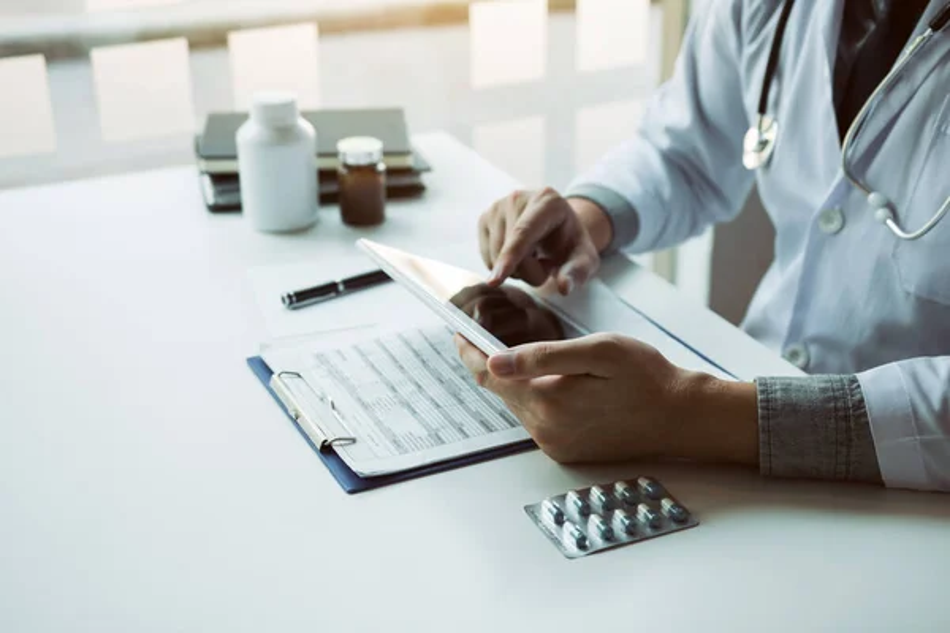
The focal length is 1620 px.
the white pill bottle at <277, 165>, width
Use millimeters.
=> around 70 mm
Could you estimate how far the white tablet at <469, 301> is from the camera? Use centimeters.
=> around 126.9 cm
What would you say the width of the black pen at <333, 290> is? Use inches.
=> around 0.5 in
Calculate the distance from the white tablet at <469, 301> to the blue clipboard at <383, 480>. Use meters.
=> around 0.214 m
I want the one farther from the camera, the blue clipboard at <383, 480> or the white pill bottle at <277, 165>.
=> the white pill bottle
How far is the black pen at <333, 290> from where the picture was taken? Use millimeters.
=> around 1354 mm
